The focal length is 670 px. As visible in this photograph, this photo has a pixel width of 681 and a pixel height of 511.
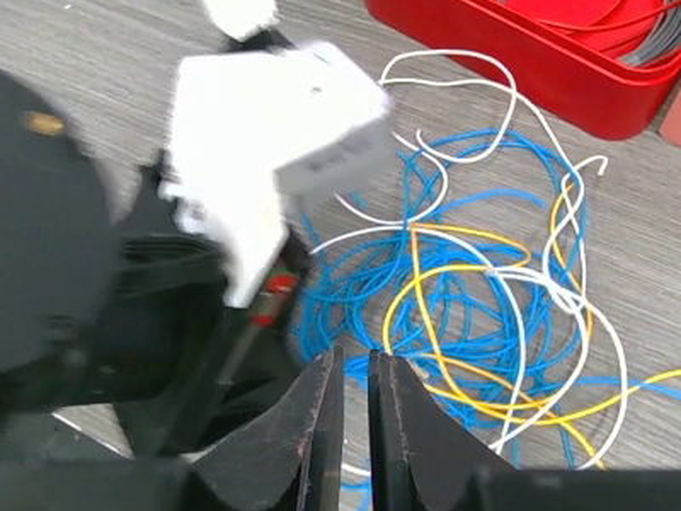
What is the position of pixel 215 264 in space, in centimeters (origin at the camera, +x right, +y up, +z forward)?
(-3.7, -0.3, 20.0)

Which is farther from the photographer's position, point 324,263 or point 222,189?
point 324,263

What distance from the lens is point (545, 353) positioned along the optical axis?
1.042ft

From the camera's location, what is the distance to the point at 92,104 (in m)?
0.408

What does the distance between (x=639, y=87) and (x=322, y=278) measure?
17.7 centimetres

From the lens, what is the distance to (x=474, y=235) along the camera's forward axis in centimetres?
34.4

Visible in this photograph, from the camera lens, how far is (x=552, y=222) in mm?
339

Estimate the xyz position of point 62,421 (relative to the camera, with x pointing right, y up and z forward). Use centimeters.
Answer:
(-14.6, -8.7, 34.9)

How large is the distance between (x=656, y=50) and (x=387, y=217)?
168 mm

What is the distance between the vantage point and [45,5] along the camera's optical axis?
0.440m

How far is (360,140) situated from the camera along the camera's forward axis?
0.193 metres

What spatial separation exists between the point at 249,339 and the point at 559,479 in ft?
0.611

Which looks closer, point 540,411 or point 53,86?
point 540,411

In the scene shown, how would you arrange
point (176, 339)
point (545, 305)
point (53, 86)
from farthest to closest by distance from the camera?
point (53, 86) → point (545, 305) → point (176, 339)

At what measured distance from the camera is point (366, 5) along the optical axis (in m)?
0.394

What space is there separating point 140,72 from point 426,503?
39.2 cm

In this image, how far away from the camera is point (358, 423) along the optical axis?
320 mm

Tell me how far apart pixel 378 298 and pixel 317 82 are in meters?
0.173

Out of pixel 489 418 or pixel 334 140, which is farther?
pixel 489 418

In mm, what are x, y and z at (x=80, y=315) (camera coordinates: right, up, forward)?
(-48, -11, 124)

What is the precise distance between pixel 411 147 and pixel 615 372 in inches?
6.19

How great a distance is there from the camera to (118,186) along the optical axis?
0.383 meters

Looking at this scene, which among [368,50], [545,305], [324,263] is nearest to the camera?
[545,305]
